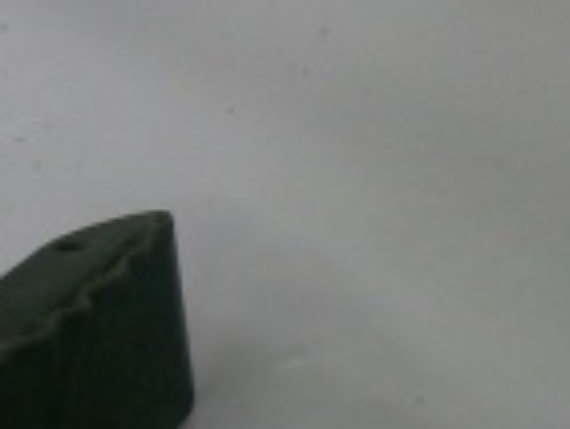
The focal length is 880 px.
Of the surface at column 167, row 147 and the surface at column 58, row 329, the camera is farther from the surface at column 167, row 147.
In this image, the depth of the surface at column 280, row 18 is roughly 13 cm.
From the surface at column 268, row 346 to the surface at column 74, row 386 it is 3 cm.
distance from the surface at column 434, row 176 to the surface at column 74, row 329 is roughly 5 cm
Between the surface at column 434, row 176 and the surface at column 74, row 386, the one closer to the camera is the surface at column 74, row 386.
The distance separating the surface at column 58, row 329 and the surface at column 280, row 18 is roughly 7 cm.
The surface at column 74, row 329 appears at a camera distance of 7 cm.
